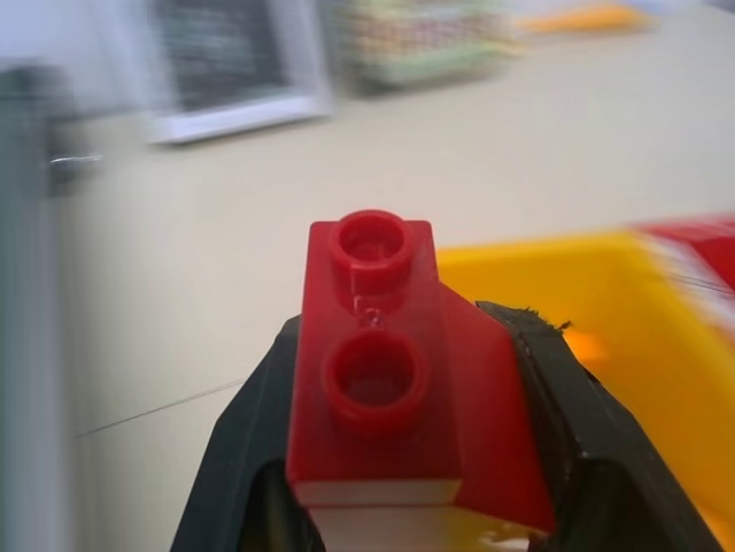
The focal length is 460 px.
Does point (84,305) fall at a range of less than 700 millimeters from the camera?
Yes

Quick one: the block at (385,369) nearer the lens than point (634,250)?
Yes

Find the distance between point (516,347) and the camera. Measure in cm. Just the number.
7.2

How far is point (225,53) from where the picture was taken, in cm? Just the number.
44.4

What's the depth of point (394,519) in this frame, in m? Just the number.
0.065

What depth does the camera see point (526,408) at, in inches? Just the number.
2.6

